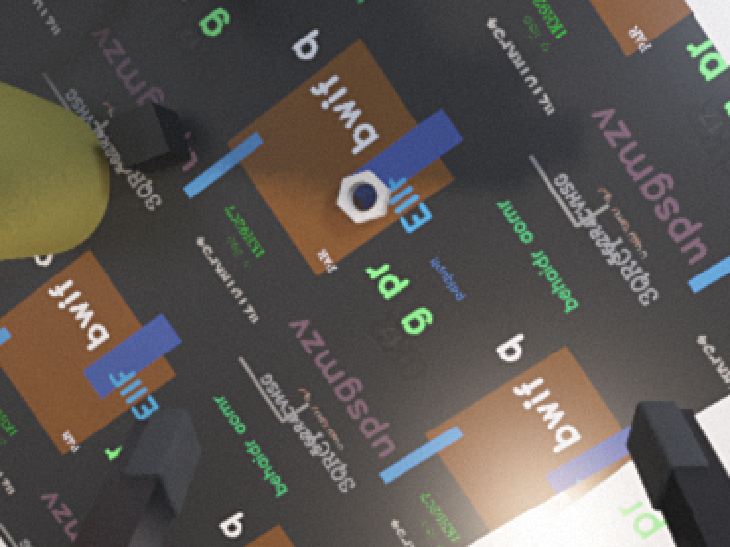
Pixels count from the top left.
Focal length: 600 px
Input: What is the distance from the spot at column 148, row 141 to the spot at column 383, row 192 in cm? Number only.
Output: 10.0
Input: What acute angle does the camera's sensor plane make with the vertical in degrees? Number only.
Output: 79
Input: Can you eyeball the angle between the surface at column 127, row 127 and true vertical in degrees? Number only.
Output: 90
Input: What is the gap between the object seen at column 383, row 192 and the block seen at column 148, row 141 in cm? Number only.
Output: 7.2
